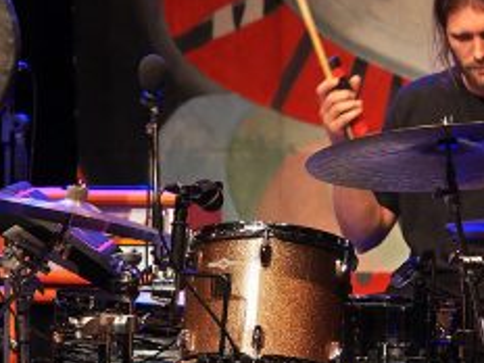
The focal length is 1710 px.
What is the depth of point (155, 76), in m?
5.111
